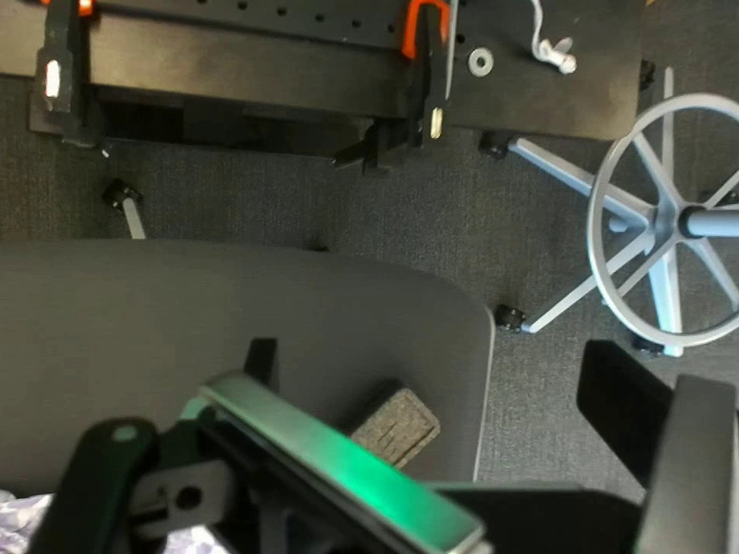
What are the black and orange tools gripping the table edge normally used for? Clamping things in place
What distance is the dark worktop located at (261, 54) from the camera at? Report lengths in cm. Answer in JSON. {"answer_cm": 37.9}
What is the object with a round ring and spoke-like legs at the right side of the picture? It is the wheeled base of a swivel chair or stool, with a circular footrest.
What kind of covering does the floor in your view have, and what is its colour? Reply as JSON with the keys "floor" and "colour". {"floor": "carpet", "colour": "grey"}
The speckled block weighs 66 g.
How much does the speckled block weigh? 66 g
